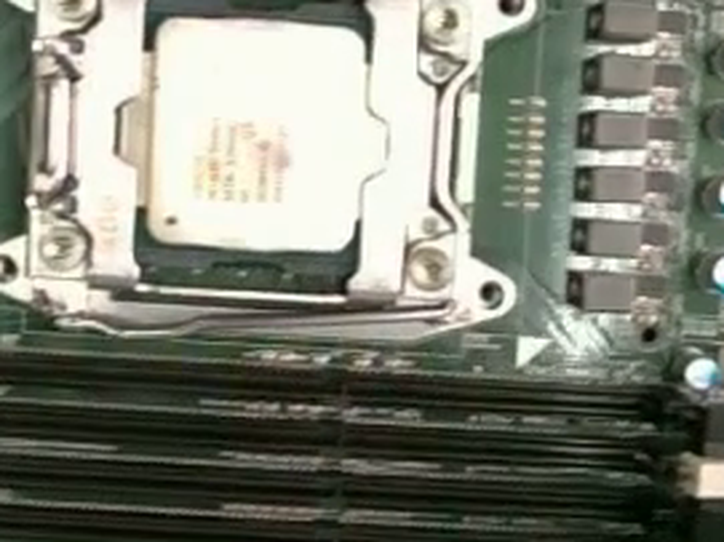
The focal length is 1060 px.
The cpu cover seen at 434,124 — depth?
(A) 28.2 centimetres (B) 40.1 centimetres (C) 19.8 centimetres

(C) 19.8 centimetres

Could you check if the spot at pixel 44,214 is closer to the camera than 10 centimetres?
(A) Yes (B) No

(B) No

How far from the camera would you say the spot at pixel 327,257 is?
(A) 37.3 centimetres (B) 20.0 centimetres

(B) 20.0 centimetres

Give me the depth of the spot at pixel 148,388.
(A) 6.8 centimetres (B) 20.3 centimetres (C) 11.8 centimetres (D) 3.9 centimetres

(B) 20.3 centimetres

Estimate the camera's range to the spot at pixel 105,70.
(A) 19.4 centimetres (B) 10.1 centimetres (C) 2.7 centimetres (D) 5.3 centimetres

(A) 19.4 centimetres

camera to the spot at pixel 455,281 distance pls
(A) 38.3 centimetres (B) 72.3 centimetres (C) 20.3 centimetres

(C) 20.3 centimetres

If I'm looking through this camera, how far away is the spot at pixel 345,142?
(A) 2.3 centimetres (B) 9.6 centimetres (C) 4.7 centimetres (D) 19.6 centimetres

(D) 19.6 centimetres

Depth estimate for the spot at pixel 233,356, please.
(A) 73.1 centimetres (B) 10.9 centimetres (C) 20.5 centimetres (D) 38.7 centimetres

(C) 20.5 centimetres

